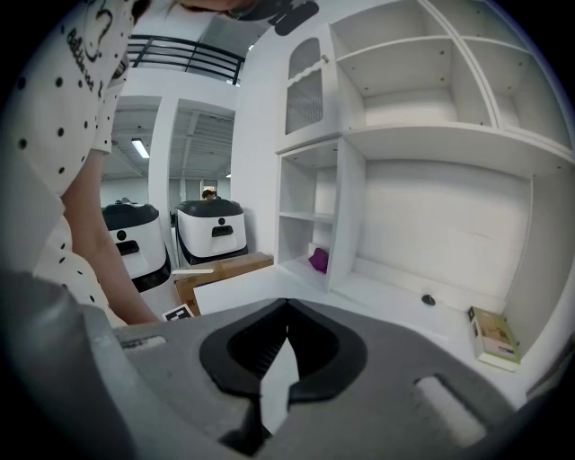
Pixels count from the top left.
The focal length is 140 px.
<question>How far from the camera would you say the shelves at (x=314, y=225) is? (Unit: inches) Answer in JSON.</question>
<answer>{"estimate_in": 28.9}</answer>
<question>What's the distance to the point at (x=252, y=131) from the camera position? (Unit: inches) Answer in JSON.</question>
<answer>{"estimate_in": 43.6}</answer>
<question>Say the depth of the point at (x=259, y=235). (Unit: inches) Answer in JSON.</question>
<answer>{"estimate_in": 46.2}</answer>
